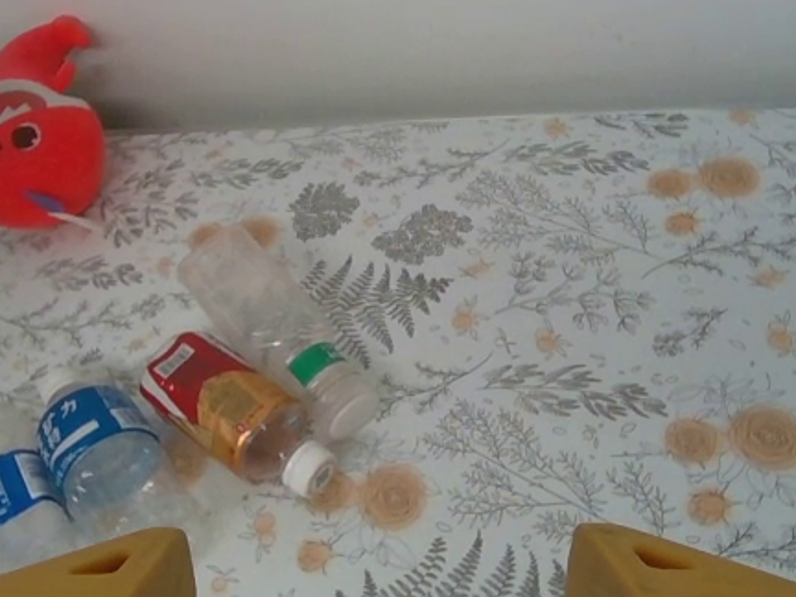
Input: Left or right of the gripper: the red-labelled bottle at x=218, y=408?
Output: left
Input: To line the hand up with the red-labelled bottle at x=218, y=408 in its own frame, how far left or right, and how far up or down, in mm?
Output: 93 millimetres left, 174 millimetres down
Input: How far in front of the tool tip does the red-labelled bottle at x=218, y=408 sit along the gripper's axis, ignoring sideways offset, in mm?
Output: ~285 millimetres
